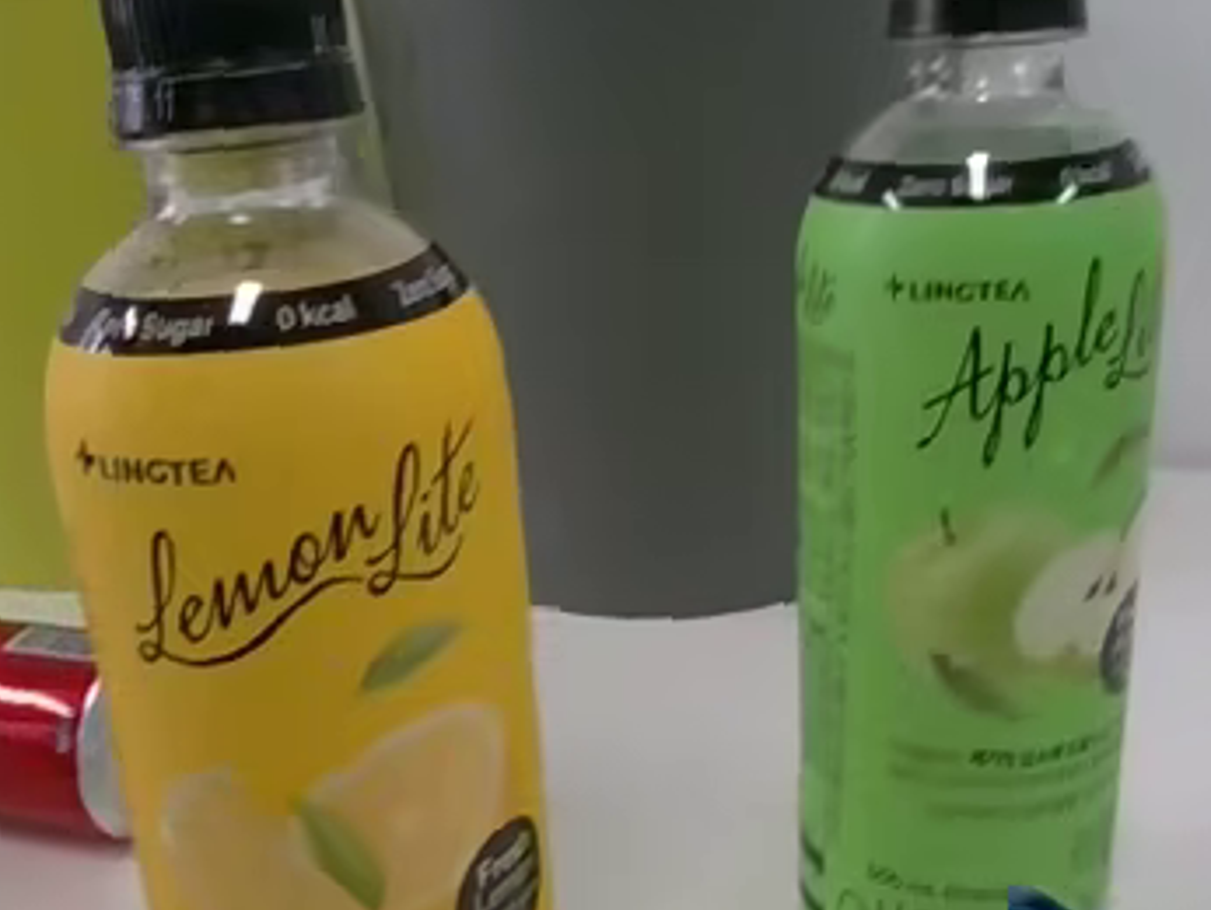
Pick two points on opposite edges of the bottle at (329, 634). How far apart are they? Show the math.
Actual span ≈ 5.7 cm
Edges: (103, 672), (525, 602)
Span in the image = √((525 - 103)² + (672 - 602)²) = 428 px
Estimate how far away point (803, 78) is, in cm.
38.7
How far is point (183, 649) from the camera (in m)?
0.17
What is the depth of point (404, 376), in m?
0.17
